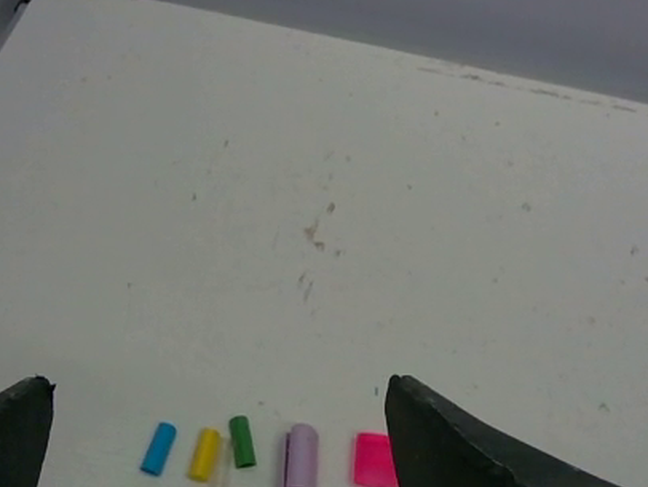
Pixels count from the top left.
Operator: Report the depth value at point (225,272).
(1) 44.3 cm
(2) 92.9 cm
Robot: (1) 44.3 cm
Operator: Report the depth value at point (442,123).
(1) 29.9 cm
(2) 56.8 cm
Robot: (2) 56.8 cm
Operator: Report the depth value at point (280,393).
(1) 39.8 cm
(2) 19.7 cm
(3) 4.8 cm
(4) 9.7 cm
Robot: (1) 39.8 cm
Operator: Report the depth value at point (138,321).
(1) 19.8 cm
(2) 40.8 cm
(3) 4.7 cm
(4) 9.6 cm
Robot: (2) 40.8 cm
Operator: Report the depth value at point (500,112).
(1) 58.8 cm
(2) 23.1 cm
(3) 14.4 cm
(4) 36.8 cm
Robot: (1) 58.8 cm
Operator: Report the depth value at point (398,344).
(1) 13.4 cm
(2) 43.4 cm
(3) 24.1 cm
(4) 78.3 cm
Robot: (2) 43.4 cm
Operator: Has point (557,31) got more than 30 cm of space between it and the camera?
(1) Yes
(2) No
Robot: (1) Yes
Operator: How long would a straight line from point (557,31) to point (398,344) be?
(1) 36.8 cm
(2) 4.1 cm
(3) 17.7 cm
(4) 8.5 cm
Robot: (1) 36.8 cm
